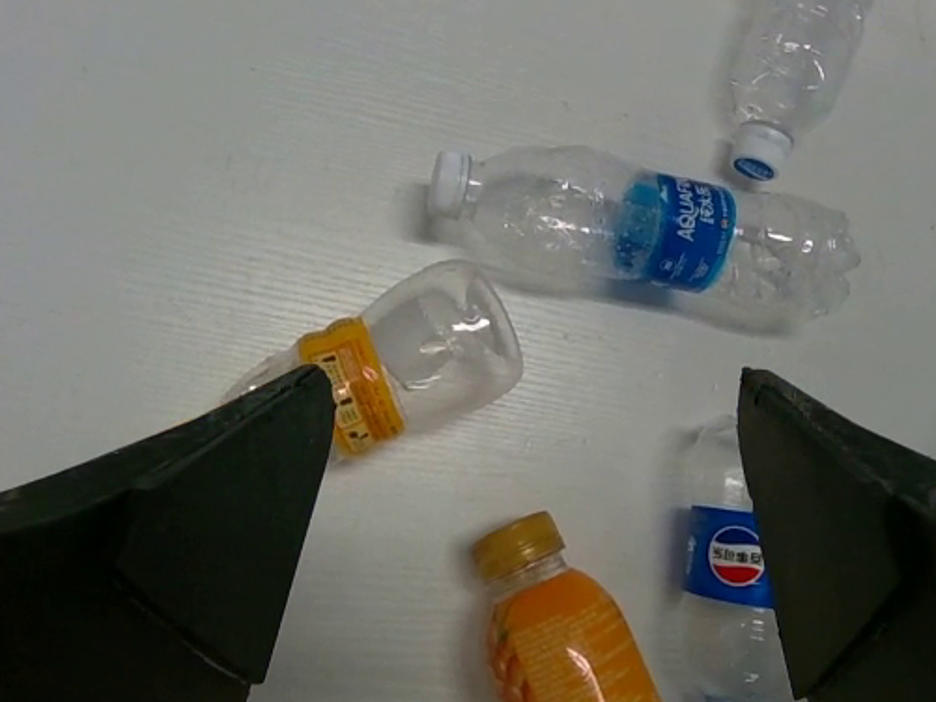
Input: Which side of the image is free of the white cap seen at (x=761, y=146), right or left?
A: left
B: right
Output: A
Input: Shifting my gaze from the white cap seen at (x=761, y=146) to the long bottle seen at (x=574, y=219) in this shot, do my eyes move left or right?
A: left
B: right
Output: A
